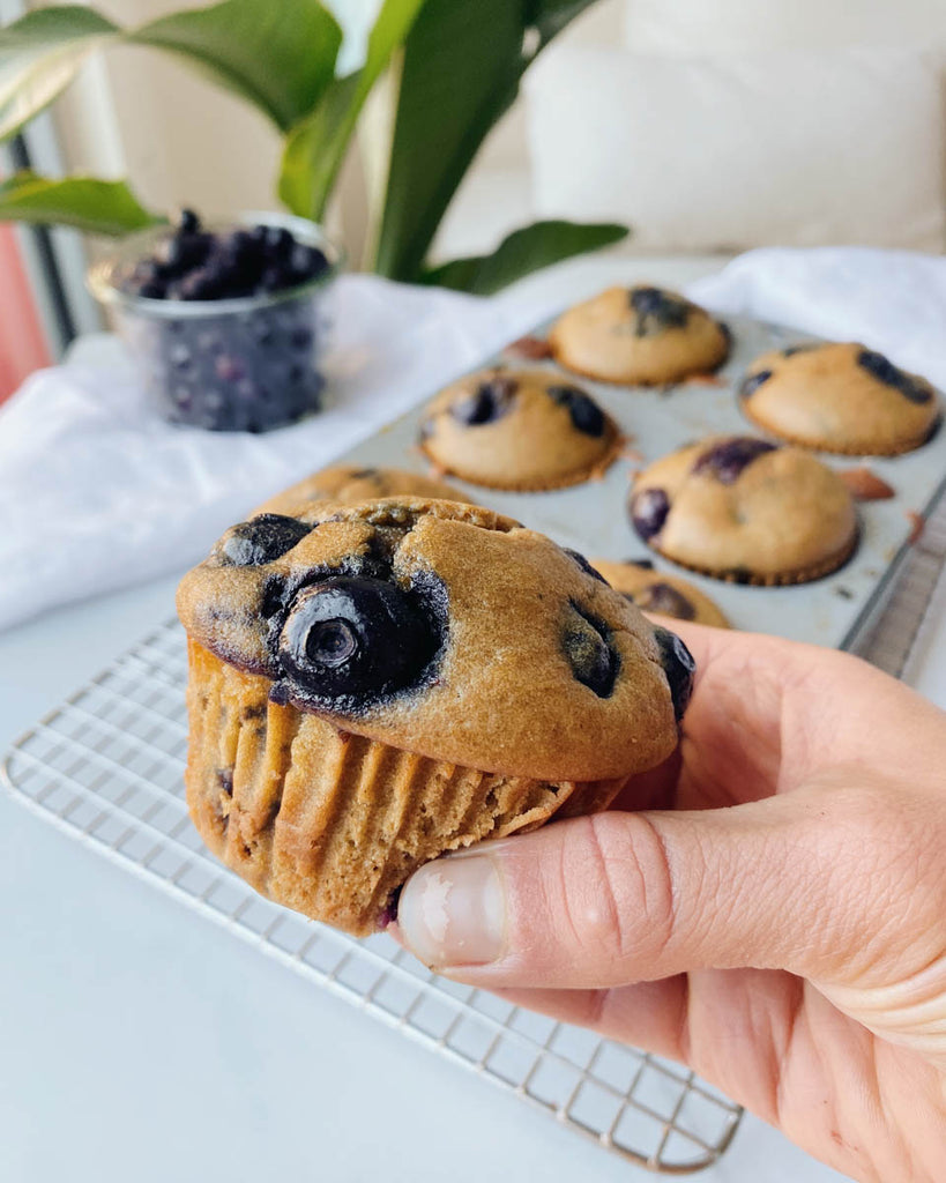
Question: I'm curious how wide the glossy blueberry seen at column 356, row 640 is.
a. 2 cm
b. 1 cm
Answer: a

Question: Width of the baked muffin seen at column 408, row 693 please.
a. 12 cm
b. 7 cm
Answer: b

